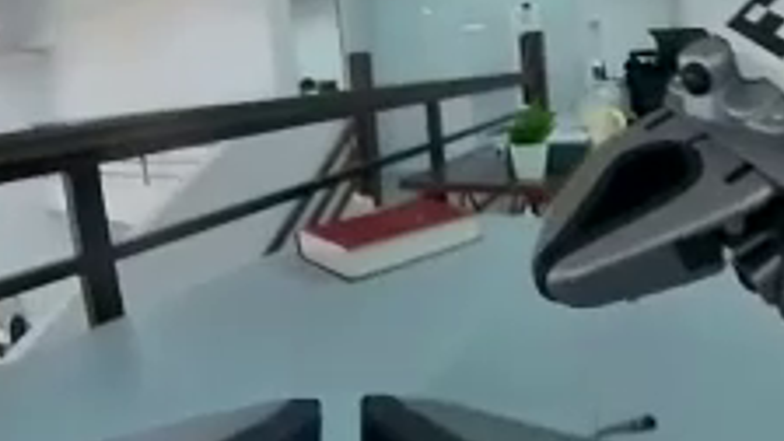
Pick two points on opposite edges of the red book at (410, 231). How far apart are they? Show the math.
Actual size ≈ 29.7 cm
Opposite edges: (309, 260), (471, 214)
Size in the image = sqrt((471 - 309)^2 + (260 - 214)^2) = 168 px
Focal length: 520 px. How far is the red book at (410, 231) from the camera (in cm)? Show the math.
Distance from the camera = focal length * actual size / size in the image = 520 * 29.7 / 168 = 91.9 cm
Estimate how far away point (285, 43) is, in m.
5.014
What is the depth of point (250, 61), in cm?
504.8
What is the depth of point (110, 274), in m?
0.889
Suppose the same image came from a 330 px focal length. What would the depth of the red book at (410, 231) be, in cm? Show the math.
Distance from the camera = focal length * actual size / size in the image = 330 * 29.7 / 168 = 58.3 cm
